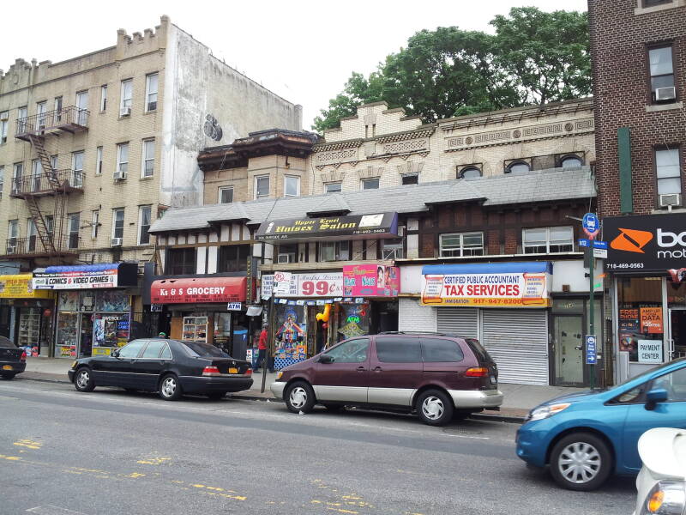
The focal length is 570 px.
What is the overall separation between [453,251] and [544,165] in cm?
459

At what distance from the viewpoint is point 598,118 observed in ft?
54.4

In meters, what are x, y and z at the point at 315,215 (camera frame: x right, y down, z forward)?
(-1.00, -1.57, 21.06)

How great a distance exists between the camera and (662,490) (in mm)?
2969

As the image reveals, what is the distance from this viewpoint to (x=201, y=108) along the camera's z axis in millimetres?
28266

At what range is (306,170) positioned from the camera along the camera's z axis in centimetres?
2425

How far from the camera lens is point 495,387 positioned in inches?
447

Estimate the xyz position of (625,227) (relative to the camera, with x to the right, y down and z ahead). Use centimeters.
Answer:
(771, -83, 1552)

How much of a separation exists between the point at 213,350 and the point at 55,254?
1721cm

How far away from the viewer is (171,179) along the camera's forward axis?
86.0 ft

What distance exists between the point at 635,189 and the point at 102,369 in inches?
610

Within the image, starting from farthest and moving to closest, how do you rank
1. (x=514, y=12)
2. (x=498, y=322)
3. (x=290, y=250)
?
1. (x=514, y=12)
2. (x=290, y=250)
3. (x=498, y=322)

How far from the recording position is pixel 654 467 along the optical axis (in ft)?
10.1

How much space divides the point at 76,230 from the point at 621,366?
25.2 meters

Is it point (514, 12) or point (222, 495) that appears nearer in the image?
point (222, 495)

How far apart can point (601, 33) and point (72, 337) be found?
83.8 feet

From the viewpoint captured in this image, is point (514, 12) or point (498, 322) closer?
point (498, 322)

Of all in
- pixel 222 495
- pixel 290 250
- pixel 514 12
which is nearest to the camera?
pixel 222 495

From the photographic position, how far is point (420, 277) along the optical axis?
18609 millimetres

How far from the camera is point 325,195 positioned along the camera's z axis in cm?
2189

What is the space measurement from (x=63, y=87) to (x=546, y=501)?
3179cm

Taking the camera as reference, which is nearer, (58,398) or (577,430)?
(577,430)

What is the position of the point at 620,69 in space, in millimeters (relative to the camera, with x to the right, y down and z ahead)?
(8038, -5429, 16484)
